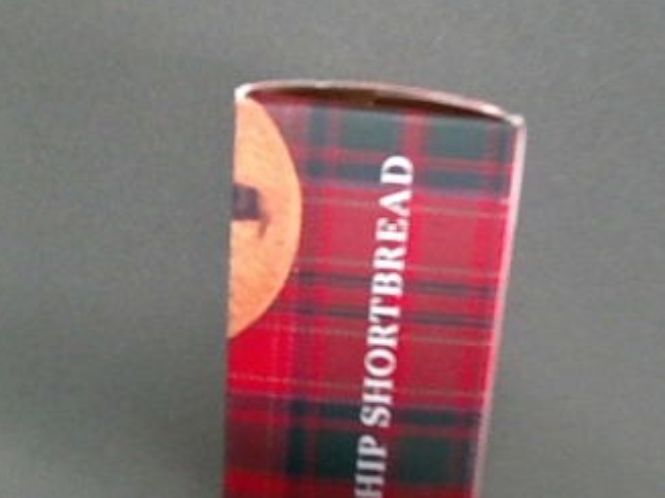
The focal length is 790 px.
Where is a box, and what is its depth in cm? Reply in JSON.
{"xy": [375, 194], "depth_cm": 11.7}
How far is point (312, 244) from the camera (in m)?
0.119
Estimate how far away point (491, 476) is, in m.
0.211
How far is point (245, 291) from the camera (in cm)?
12.2
